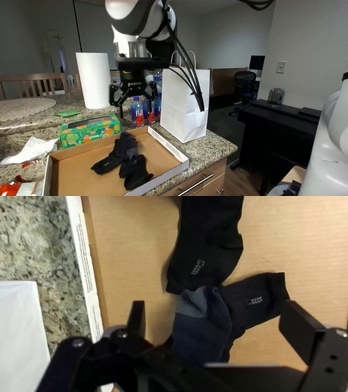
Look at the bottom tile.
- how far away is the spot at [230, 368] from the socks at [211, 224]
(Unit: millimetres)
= 267
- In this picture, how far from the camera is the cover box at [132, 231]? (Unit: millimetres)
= 342
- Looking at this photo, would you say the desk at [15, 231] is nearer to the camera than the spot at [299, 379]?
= No.
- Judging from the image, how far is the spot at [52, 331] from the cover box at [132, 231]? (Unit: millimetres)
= 202
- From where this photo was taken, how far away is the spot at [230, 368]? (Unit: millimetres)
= 97
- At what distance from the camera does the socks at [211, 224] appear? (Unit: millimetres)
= 333
